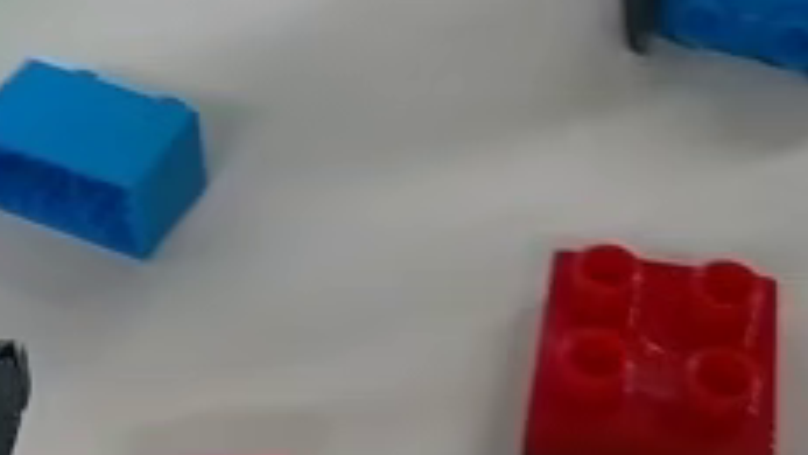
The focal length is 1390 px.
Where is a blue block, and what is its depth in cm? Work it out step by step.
Position in the image: (96, 159)
Edge pixels: (59, 228), (108, 82)
Size in pixels = √((108 − 59)² + (228 − 82)²) = 154 px
Real size ≈ 2.4 cm
Depth = focal length × real size ÷ size in pixels = 1390 × 2.4 ÷ 154 = 21.7 cm
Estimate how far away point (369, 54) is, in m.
0.241
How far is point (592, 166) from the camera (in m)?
0.219
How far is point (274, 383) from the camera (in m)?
0.191
